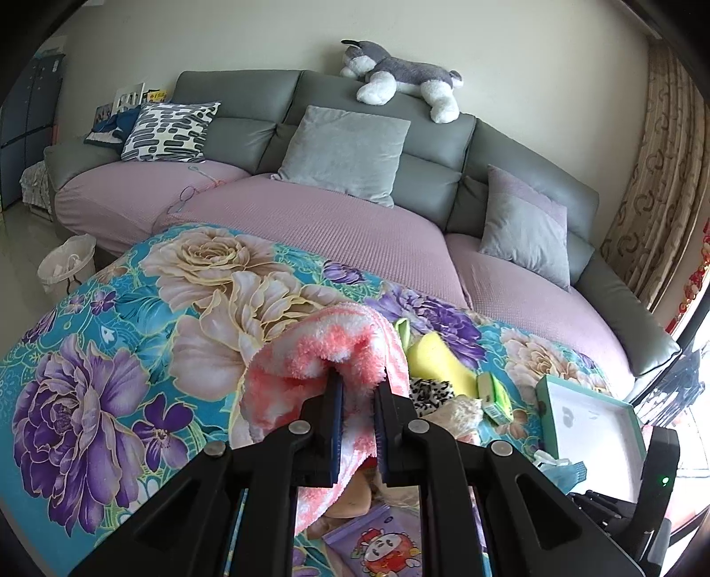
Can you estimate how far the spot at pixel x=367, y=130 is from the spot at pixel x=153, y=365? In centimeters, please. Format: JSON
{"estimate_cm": 92.3}
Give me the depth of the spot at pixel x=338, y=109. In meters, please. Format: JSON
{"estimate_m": 0.860}
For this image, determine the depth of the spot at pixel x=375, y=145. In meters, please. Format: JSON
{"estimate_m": 0.803}
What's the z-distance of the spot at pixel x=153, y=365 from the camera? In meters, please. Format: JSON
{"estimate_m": 0.223}
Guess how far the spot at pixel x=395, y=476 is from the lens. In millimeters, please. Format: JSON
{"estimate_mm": 61}
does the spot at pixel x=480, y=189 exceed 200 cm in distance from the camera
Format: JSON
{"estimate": false}
